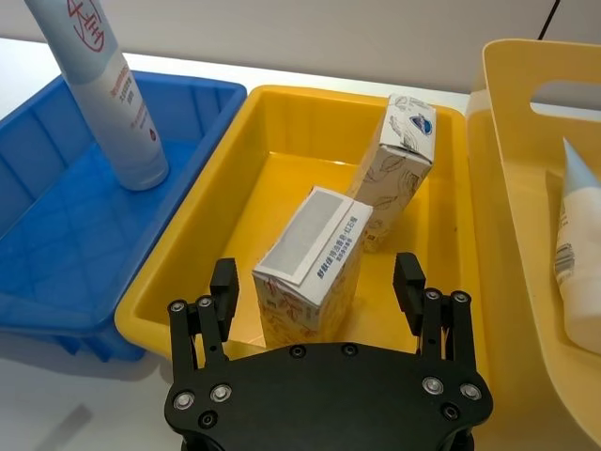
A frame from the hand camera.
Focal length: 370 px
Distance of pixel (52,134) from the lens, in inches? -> 12.6 in
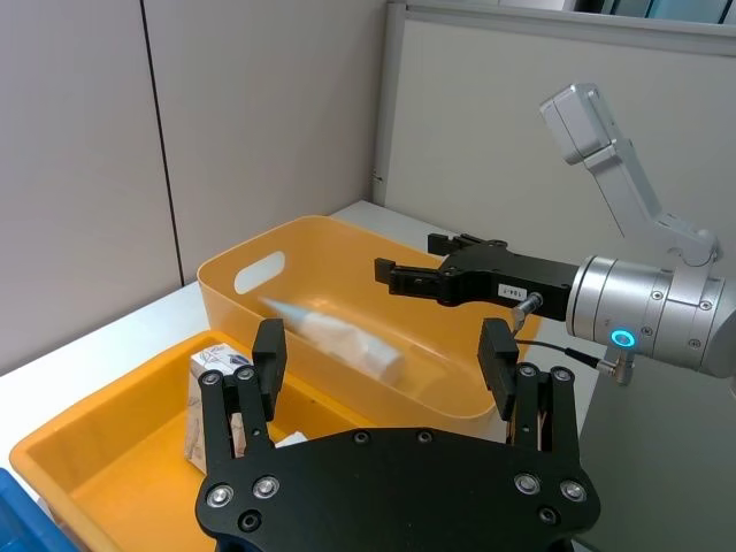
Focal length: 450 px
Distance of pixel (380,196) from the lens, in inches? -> 35.5 in
